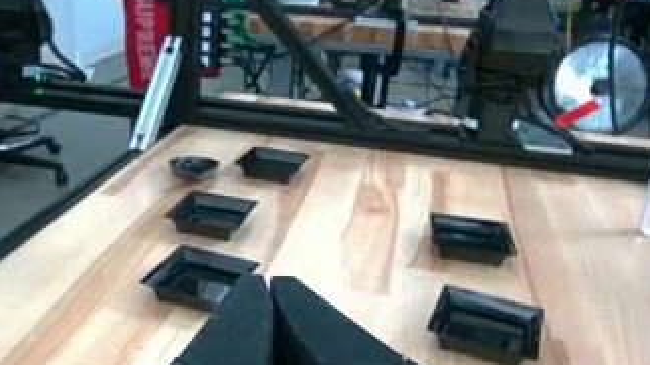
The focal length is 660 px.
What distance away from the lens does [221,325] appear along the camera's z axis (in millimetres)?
83

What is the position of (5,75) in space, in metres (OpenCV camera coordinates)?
(-0.463, -0.156, 0.896)

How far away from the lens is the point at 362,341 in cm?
8.1

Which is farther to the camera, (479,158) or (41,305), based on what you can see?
(479,158)

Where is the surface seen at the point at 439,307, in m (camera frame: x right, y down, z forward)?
(0.071, 0.081, 0.434)

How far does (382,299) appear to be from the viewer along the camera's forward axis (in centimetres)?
46.0

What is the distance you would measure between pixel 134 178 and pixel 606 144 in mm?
524

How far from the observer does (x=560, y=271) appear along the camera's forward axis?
1.748 ft

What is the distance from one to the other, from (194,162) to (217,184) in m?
0.047

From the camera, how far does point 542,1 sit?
69.5 cm

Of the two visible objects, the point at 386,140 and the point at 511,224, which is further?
the point at 386,140

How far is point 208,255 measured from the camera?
0.463 m

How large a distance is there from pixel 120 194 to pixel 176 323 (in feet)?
0.743

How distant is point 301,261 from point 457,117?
410 mm

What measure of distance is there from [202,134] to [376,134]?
20.9 cm

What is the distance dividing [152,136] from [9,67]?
1.045ft

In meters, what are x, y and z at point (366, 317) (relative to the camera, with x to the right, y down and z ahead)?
(0.026, 0.089, 0.437)

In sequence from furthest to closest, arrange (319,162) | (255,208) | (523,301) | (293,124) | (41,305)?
1. (293,124)
2. (319,162)
3. (255,208)
4. (523,301)
5. (41,305)

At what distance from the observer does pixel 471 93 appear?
0.761 metres

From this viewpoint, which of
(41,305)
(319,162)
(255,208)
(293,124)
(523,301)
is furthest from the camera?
(293,124)

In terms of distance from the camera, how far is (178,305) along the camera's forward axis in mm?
422

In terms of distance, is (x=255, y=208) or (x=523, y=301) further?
(x=255, y=208)

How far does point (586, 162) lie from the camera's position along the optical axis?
77.2 cm
